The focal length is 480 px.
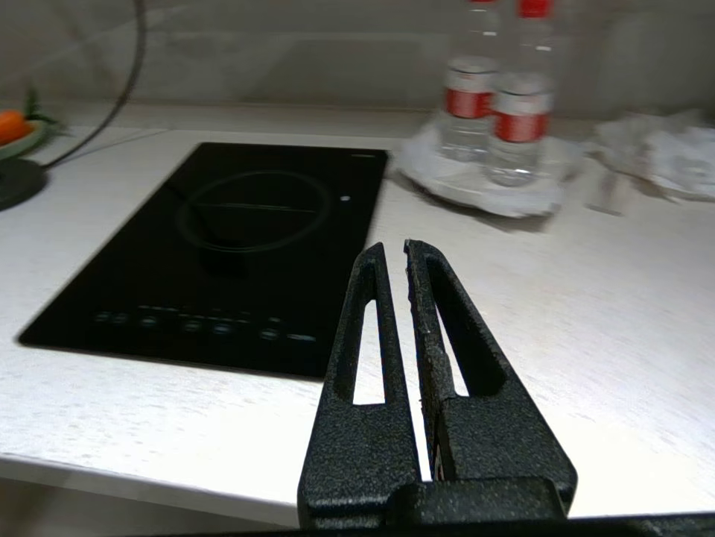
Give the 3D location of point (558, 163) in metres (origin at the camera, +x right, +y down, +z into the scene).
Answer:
(0.244, -0.128, 0.582)

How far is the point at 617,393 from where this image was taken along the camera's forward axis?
38.2cm

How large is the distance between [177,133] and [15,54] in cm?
29.3

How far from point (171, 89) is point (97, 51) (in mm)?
122

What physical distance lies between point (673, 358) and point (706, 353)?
3.0 centimetres

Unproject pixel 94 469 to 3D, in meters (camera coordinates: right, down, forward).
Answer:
(-0.192, 0.147, 0.352)

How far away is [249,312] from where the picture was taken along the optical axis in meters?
0.463

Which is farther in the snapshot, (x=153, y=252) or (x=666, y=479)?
(x=153, y=252)

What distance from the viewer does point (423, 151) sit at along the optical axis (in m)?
0.630

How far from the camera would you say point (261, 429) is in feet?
1.214

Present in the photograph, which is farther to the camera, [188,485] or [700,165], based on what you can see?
[700,165]

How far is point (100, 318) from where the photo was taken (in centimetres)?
46.4

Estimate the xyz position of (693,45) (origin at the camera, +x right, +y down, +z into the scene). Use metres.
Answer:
(0.436, -0.289, 0.613)

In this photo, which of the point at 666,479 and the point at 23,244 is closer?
the point at 666,479

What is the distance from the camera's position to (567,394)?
1.255ft

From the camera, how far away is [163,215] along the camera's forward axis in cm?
59.9

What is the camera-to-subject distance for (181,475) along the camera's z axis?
34.4 cm

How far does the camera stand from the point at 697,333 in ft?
1.400

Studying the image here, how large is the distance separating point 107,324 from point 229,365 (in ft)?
0.450

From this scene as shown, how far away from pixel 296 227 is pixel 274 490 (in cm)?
31.2

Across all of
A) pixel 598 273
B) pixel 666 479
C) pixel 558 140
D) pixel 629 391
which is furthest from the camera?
pixel 558 140

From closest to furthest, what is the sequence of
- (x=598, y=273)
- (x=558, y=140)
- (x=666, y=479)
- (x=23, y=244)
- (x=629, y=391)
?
1. (x=666, y=479)
2. (x=629, y=391)
3. (x=598, y=273)
4. (x=23, y=244)
5. (x=558, y=140)

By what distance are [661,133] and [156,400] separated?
0.653 metres
